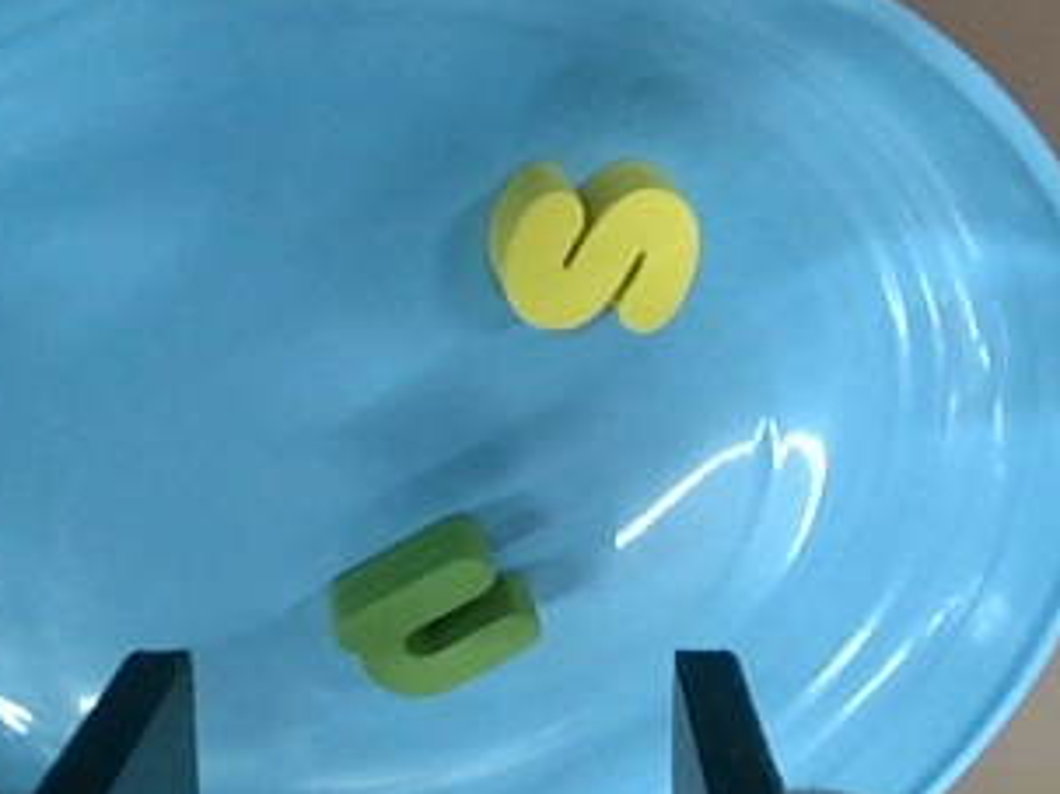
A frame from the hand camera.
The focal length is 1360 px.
How far should the jaws open to grab the yellow arch letter at (603, 243)? Use m. Use a full sentence.
=> The yellow arch letter at (603, 243) is approximately 0.017 metres in width.
How long is the yellow arch letter at (603, 243) from one end to the other? Use m. Use a full sentence.
=> The real-world length of the yellow arch letter at (603, 243) comes to approximately 0.025 metres.
